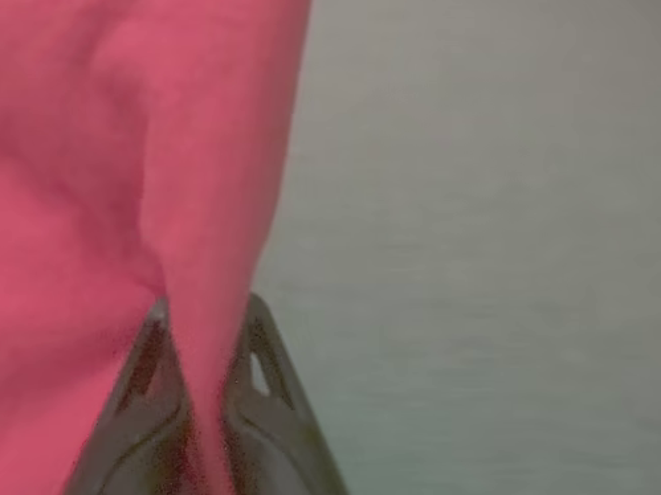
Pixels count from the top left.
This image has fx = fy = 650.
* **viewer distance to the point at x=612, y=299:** 9.3 inches
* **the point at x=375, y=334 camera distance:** 7.9 inches
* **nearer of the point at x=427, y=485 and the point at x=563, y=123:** the point at x=427, y=485
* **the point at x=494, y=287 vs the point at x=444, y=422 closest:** the point at x=444, y=422
